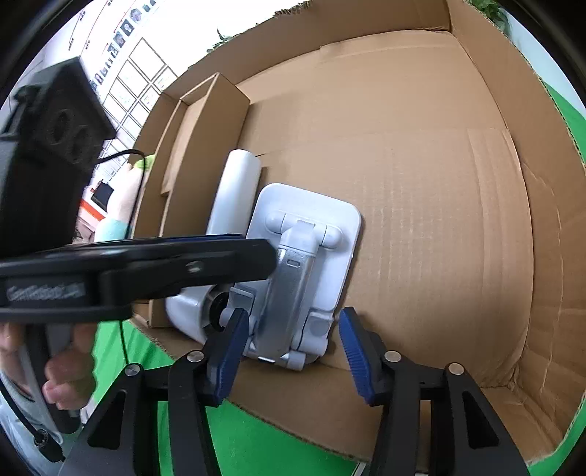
Ranking the spot at (x=222, y=100) and the spot at (x=295, y=230) by depth, the farther comes out as the spot at (x=222, y=100).
The distance separating the spot at (x=222, y=100) and the spot at (x=295, y=230) is roughly 17.0 cm.
The distance from the camera to the spot at (x=167, y=117) is 29.3 cm.
